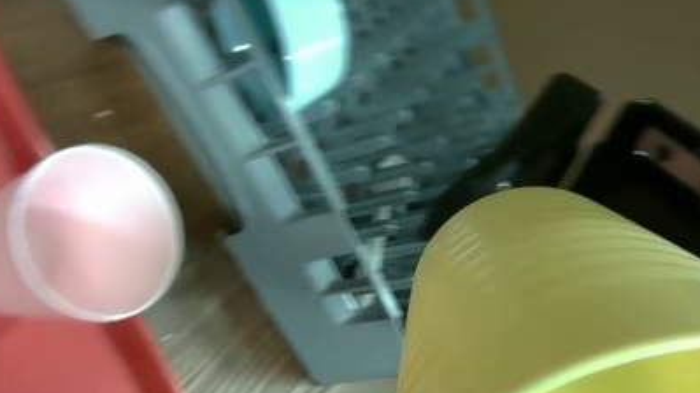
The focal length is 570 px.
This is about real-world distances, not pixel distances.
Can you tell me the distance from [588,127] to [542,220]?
0.340 ft

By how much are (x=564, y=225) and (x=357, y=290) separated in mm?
321

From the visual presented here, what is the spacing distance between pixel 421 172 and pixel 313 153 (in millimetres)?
256

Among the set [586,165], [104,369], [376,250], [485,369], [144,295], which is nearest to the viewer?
[485,369]

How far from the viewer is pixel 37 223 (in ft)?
0.94

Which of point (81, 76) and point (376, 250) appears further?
point (376, 250)

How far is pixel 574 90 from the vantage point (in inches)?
7.25

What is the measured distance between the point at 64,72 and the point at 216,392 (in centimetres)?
22.0

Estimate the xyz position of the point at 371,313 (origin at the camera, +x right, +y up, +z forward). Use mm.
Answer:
(16, -85, 412)

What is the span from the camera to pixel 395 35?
0.63 m

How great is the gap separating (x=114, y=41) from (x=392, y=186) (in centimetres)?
25.8

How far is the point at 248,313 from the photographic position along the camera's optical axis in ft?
1.39

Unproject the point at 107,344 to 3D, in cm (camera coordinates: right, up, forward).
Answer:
(-13.7, -8.5, 32.9)

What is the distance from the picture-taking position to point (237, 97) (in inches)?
14.31

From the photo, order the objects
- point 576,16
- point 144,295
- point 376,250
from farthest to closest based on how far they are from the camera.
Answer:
1. point 576,16
2. point 376,250
3. point 144,295

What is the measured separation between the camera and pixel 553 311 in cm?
6.6

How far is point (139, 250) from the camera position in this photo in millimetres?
278

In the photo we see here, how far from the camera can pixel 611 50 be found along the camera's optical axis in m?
0.70

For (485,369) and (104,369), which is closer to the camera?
(485,369)

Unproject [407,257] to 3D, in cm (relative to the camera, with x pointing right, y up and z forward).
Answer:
(5.5, -5.7, 53.2)

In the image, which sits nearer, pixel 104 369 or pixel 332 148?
pixel 104 369

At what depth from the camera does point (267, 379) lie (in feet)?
1.40

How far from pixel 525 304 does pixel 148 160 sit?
13.73 inches
